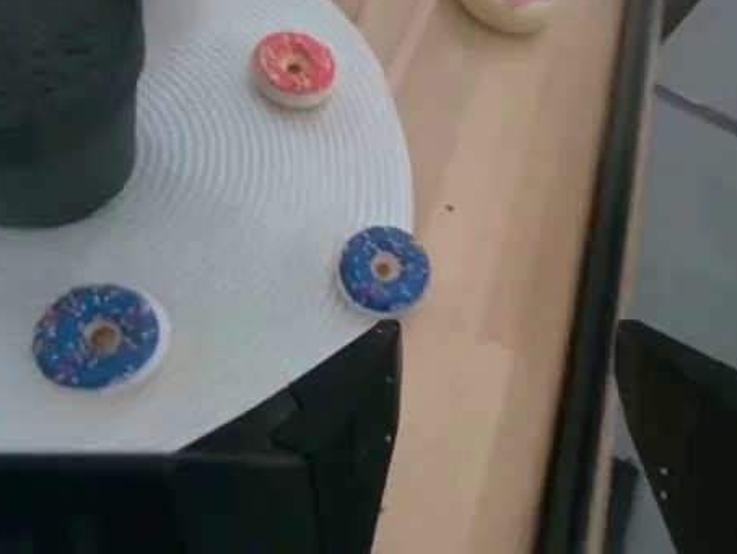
- How far ahead of your fingertips is the blue donut at x=386, y=266, counting only the way the gripper faces (m)?
- 0.160 m
- fingertips to the small donut at x=103, y=326, forward component along the tool axis only (m)?
- 0.101 m
- The gripper must shift which way to line up with the small donut at x=103, y=326, left or right?
- Left
- which way to nudge the arm for the blue donut at x=386, y=266, left or right
- Left
